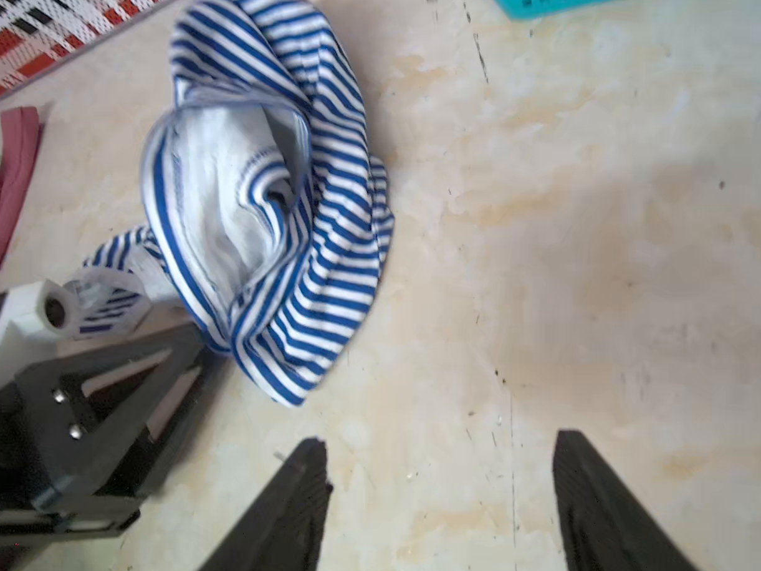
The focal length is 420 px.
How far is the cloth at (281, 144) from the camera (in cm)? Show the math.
Physical size ≈ 18.6 cm
Opposite edges: (204, 338), (329, 25)
Size in pixels = √((329 − 204)² + (338 − 25)²) = 337 px
Depth = focal length × physical size / size in pixels = 420 × 18.6 / 337 = 23.2 cm
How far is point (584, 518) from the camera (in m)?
0.083
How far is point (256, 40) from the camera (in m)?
0.252
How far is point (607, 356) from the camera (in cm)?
19.8
